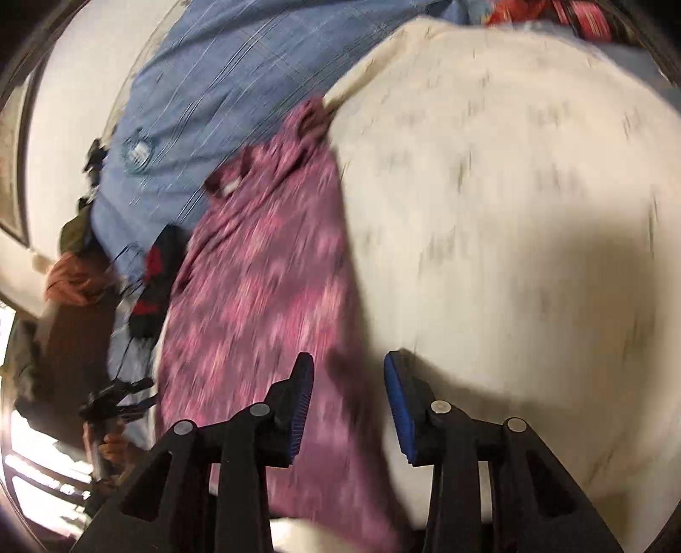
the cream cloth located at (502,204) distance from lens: 3.6in
